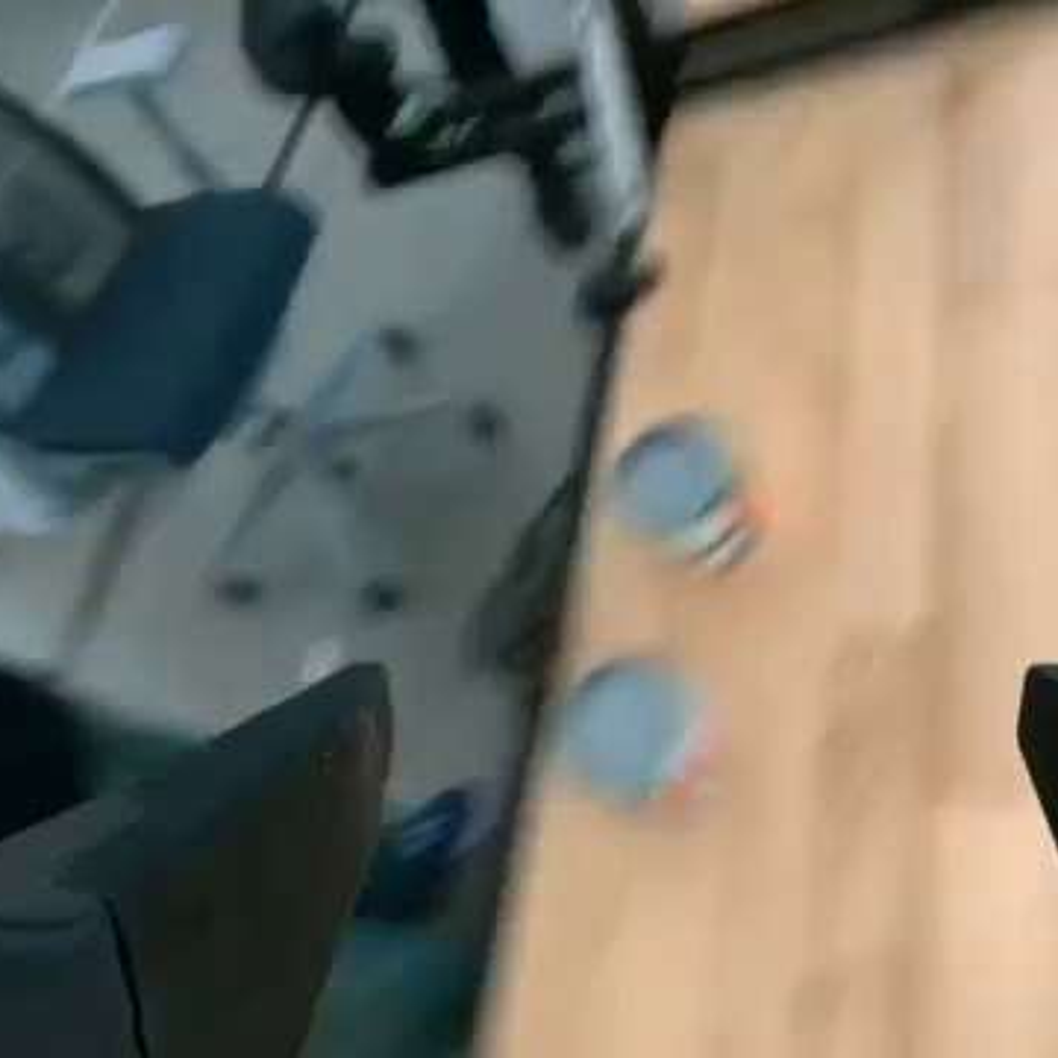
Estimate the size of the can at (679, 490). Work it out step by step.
Actual size ≈ 7.8 cm
Edge pixels: (650, 431), (718, 567)
Size in pixels = √((718 − 650)² + (567 − 431)²) = 152 px
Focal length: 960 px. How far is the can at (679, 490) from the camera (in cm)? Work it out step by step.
Depth = focal length × actual size / size in pixels = 960 × 7.8 / 152 = 49.3 cm
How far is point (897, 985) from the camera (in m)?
0.382
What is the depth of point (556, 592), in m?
0.540
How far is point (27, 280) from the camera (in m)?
1.587
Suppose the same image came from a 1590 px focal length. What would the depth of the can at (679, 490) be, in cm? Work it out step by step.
Depth = focal length × actual size / size in pixels = 1590 × 7.8 / 152 = 81.6 cm
